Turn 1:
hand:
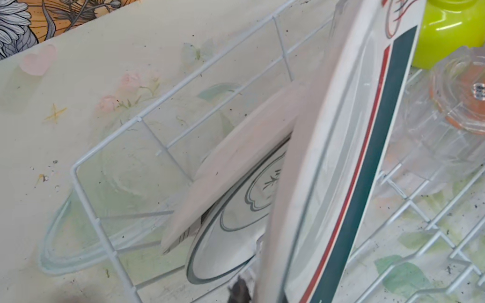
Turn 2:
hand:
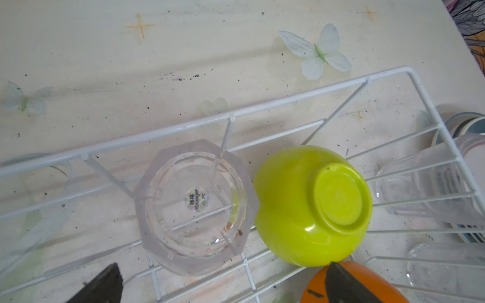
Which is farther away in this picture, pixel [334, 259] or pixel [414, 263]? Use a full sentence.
Checking pixel [334, 259] against pixel [414, 263], the farther from the camera turns out to be pixel [414, 263].
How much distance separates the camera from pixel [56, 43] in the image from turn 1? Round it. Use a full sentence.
Pixel [56, 43] in the image from turn 1 sits 18 in from the camera.
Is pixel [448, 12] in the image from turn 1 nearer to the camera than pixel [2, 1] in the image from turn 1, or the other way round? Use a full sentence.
Weighing pixel [2, 1] in the image from turn 1 against pixel [448, 12] in the image from turn 1 for camera distance, the nearer is pixel [448, 12] in the image from turn 1.
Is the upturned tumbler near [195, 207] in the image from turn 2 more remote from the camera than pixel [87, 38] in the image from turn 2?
no
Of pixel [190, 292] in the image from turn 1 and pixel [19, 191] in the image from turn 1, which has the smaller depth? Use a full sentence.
Of pixel [190, 292] in the image from turn 1 and pixel [19, 191] in the image from turn 1, nearest the camera position is pixel [190, 292] in the image from turn 1.
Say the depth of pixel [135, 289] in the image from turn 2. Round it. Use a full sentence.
Pixel [135, 289] in the image from turn 2 is at a depth of 7 in.
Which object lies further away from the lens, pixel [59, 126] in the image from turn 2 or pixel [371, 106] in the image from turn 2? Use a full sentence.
Between pixel [59, 126] in the image from turn 2 and pixel [371, 106] in the image from turn 2, the one lying at greater depth is pixel [371, 106] in the image from turn 2.
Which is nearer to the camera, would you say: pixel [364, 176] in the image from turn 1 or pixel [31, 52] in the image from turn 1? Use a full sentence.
Checking pixel [364, 176] in the image from turn 1 against pixel [31, 52] in the image from turn 1, the one with less depth is pixel [364, 176] in the image from turn 1.
